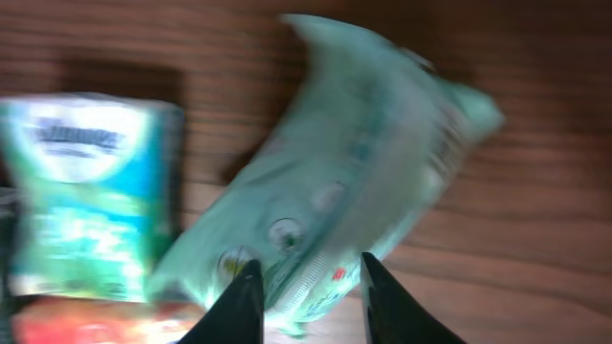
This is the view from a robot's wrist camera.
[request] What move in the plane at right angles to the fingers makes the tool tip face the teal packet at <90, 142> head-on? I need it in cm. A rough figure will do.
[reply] 7 cm left and 4 cm up.
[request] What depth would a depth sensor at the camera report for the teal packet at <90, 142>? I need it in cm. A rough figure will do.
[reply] Close to 10 cm.
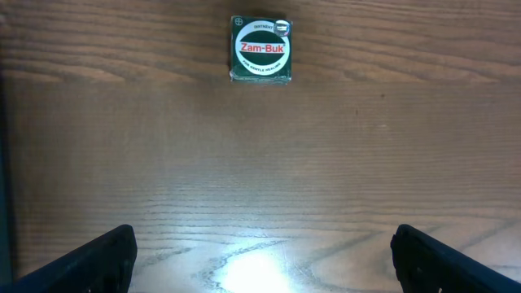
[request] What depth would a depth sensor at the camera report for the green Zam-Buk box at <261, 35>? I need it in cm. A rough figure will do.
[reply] Close to 27 cm.
